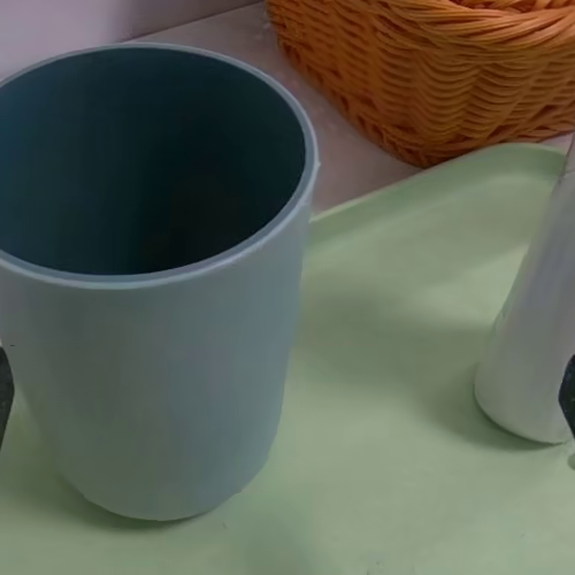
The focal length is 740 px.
Q: Quick question, how long is the matte blue-grey cup?
A: It's 11.3 cm long.
Q: I need the width of the matte blue-grey cup.
A: My estimate is 6.6 cm.
